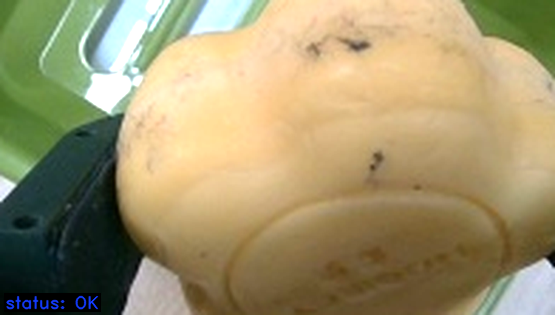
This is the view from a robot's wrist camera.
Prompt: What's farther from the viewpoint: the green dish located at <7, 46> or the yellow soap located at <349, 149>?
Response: The green dish.

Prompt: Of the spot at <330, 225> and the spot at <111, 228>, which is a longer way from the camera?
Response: The spot at <111, 228>.

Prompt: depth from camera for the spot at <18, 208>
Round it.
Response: 7 centimetres.

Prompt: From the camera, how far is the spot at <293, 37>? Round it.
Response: 6 centimetres.

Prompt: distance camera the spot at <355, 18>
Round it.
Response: 6 centimetres.

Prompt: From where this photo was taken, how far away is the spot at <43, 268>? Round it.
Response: 7 centimetres.

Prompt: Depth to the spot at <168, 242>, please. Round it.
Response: 7 centimetres.

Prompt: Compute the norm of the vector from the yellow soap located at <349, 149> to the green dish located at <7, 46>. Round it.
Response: 10 centimetres.

